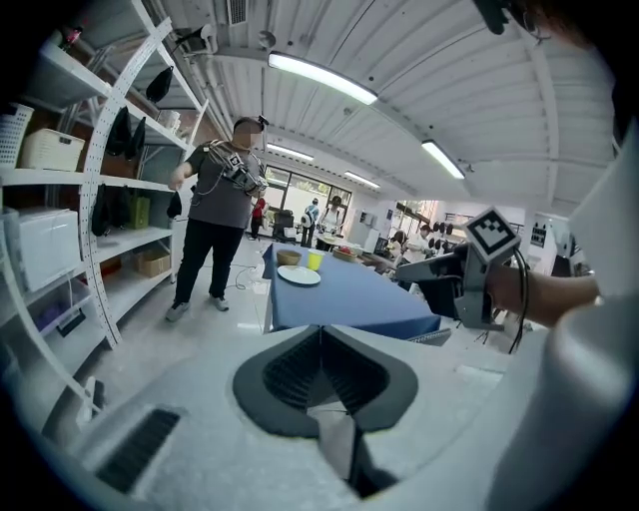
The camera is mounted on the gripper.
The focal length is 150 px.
Q: Estimate depth: the plate at [299, 275].
A: approximately 0.5 m
Q: depth of point [373, 174]
A: approximately 3.7 m
Q: Looking at this photo, what's the depth of point [342, 131]?
A: approximately 2.5 m
Q: Now determine: point [298, 179] or point [198, 299], which is farther from the camera?
A: point [298, 179]
Q: Estimate the true distance between the plate at [299, 275] and point [198, 299].
A: approximately 1.4 m
Q: How far away from the viewer does point [199, 335] sit?
A: approximately 0.9 m
Q: Give me the depth of point [258, 257].
A: approximately 2.9 m
